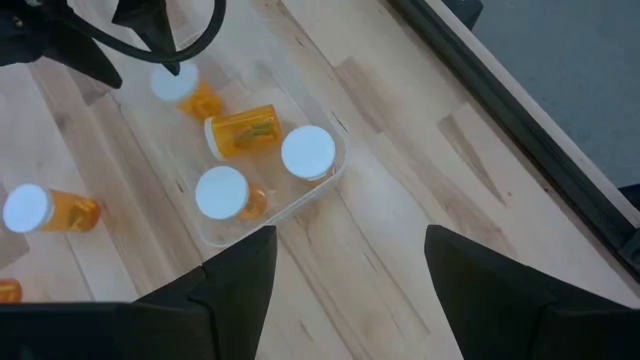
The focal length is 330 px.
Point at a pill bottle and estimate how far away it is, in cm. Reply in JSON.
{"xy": [241, 133], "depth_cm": 31.5}
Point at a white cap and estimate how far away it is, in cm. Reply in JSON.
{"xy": [223, 185], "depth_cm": 27.2}
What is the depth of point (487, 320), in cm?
7.2
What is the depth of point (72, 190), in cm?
36.8
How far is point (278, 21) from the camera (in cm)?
37.8
